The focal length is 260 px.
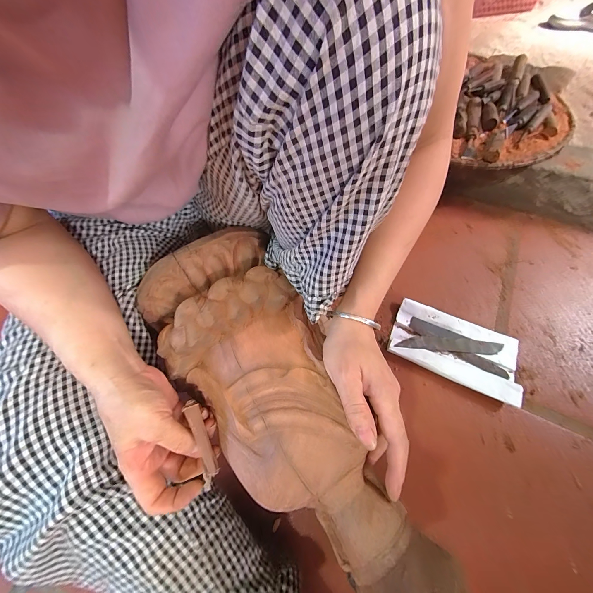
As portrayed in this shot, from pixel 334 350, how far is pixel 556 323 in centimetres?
51.5

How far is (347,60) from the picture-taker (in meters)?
0.115

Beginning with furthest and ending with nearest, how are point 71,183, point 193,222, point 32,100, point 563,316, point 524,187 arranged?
1. point 524,187
2. point 563,316
3. point 193,222
4. point 71,183
5. point 32,100

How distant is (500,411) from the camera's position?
42.2cm

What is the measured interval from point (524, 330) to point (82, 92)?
2.196 feet

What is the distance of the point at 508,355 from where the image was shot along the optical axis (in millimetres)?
458

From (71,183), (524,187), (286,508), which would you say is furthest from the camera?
(524,187)

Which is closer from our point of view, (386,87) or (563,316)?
(386,87)

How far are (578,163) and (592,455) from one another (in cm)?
53.2

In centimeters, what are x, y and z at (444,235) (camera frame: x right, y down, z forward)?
(33.0, -13.7, 57.9)

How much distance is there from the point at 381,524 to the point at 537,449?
1.203ft

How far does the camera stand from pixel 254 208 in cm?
24.4

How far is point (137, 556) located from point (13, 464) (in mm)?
136

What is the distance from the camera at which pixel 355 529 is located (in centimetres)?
19.9

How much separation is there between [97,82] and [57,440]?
0.286 meters

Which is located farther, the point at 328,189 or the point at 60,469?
the point at 60,469

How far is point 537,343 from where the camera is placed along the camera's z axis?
47.2cm

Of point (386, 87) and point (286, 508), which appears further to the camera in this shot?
point (286, 508)

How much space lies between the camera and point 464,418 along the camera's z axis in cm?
41.9

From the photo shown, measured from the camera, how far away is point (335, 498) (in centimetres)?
20.9

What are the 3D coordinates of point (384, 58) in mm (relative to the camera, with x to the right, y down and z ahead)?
(39, -106, 115)

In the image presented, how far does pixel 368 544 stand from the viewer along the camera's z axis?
0.193m

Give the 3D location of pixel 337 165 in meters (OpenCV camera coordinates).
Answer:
(0.025, -0.079, 0.156)
